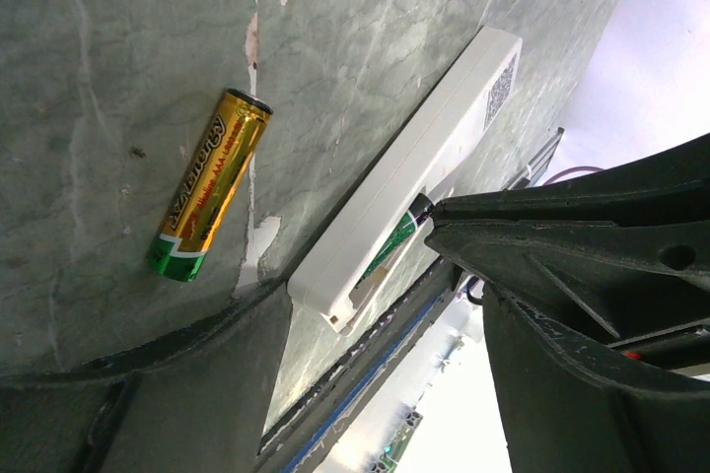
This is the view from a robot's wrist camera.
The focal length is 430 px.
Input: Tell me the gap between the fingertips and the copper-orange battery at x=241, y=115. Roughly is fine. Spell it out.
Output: Eight centimetres
